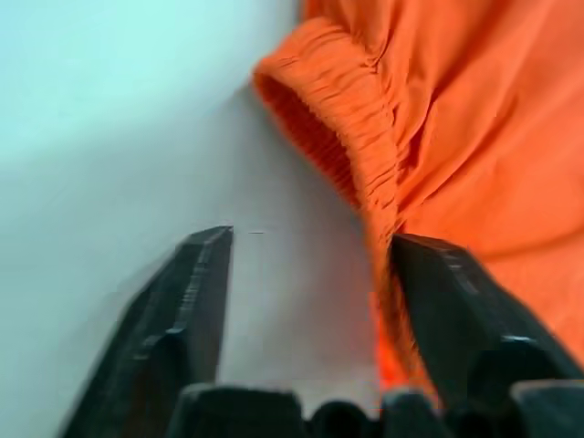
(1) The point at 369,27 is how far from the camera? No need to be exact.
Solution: The point at 369,27 is at a depth of 97 mm.
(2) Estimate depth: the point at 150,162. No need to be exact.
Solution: From the look of it, the point at 150,162 is 97 mm from the camera.
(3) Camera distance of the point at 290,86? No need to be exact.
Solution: The range from the camera to the point at 290,86 is 89 mm.
